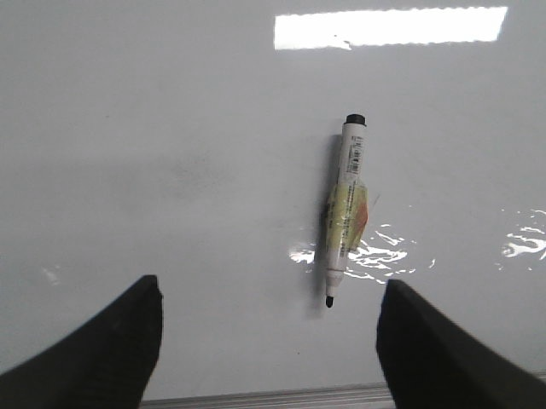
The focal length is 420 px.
How far off is pixel (206, 221) from whoever took this picture?
A) 29.7 cm B) 53.7 cm
A)
Compute the depth of pixel (305, 313) in camera coordinates.
A) 6.3 cm B) 29.9 cm C) 65.1 cm D) 13.7 cm
B)
How far from the camera would you say pixel (346, 165) is?
A) 28.3 cm B) 17.7 cm C) 11.1 cm
A)
If you stretched a string from pixel (206, 221) straight to pixel (279, 185), how long would it be?
A) 5.7 cm B) 10.0 cm
A)
Estimate depth: pixel (422, 233).
A) 16.6 cm B) 57.0 cm C) 30.7 cm
C)
What is the direct line distance between pixel (346, 165) and pixel (363, 75)?
A) 4.2 cm B) 1.4 cm C) 2.4 cm D) 7.4 cm
D)
how far away is pixel (279, 185) from the camera in this shot
A) 30.2 cm B) 19.5 cm
A)
